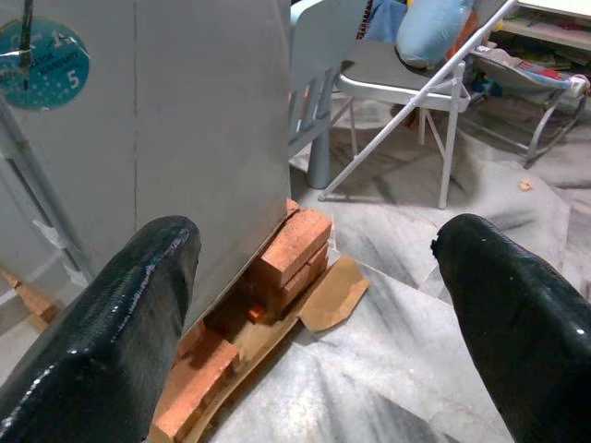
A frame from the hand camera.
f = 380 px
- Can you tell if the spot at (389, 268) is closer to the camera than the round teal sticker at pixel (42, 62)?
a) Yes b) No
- b
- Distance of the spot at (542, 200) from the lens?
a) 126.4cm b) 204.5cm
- a
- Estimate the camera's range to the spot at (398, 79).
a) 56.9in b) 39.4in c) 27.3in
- b
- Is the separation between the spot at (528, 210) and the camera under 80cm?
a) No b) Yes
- a
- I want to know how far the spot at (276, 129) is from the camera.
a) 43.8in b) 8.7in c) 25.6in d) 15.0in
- c
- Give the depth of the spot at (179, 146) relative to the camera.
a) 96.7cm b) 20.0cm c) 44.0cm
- c
